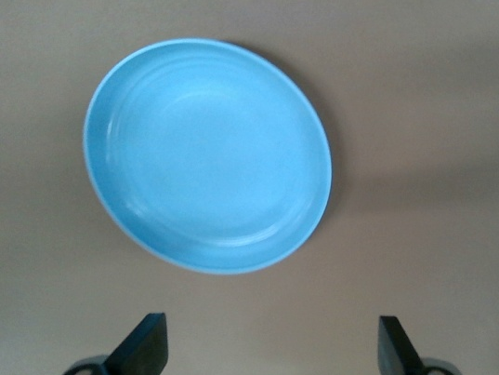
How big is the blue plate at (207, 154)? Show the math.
True size: about 19.9 cm
Edge pixels: (92, 97), (321, 212)
Size in pixels = sqrt((321 - 92)^2 + (212 - 97)^2) = 256 px
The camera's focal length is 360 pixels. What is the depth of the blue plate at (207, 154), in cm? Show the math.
Depth = focal length * true size / size in pixels = 360 * 19.9 / 256 = 28.0 cm
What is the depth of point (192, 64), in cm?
26.8
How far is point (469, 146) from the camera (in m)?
0.286
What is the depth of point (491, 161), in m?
0.290
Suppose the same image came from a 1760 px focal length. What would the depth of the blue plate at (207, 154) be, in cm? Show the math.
Depth = focal length * true size / size in pixels = 1760 * 19.9 / 256 = 136.8 cm
